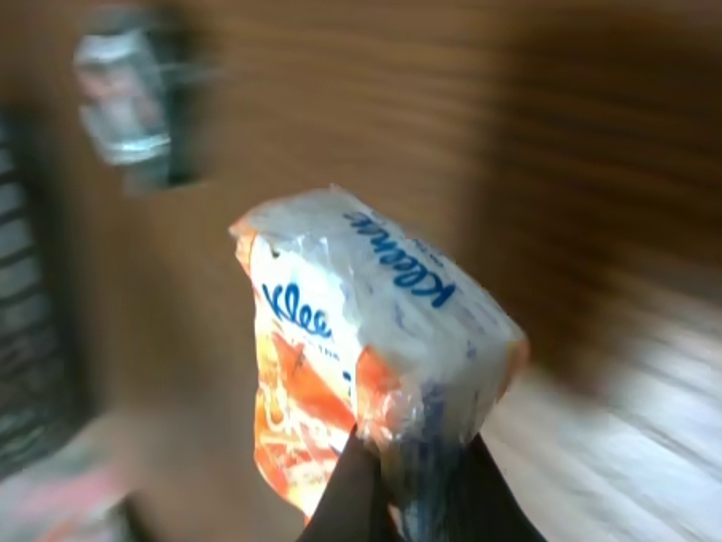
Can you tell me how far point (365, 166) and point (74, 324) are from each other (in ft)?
1.540

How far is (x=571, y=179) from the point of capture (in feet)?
0.366

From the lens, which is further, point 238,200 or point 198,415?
point 198,415

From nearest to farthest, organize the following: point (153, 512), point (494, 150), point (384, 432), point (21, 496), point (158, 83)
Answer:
point (384, 432) → point (494, 150) → point (158, 83) → point (153, 512) → point (21, 496)

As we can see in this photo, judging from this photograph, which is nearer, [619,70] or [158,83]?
[619,70]

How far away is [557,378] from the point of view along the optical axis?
0.127 meters

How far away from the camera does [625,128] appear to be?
100 mm

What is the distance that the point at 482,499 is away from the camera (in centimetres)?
6.3

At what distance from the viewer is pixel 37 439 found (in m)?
0.544

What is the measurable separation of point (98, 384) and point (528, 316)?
1.843 feet

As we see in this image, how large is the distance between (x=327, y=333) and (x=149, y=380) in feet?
1.281

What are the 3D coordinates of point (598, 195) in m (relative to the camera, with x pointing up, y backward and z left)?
(0.016, -0.108, -0.051)

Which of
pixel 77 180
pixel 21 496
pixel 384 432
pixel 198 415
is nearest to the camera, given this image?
pixel 384 432

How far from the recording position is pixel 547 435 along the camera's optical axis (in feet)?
0.440

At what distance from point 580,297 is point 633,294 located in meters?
0.012

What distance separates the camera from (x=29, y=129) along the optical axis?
473 mm

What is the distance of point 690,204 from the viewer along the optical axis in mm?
94

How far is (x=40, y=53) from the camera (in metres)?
0.421

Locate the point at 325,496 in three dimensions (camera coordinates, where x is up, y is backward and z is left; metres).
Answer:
(-0.029, -0.068, 0.004)

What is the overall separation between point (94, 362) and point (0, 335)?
0.326 feet

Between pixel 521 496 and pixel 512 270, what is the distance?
0.068 m

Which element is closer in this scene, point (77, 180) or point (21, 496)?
point (77, 180)

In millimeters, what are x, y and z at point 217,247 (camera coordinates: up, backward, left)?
(11, -260, 70)
